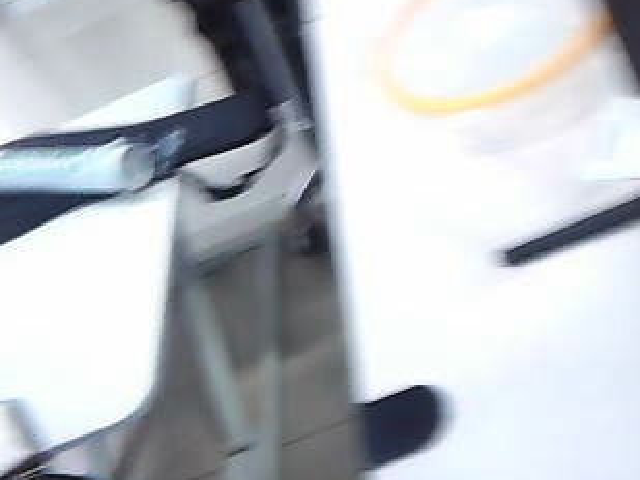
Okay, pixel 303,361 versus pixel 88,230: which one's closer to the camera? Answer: Pixel 88,230 is nearer.
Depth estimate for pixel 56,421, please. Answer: About 4.3 feet from the camera.
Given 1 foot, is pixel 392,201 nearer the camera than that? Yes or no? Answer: No
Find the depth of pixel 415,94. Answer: Around 2.3 feet.
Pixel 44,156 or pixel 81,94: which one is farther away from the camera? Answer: It would be pixel 81,94.
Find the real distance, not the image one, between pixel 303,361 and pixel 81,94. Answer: Around 5.6 feet.
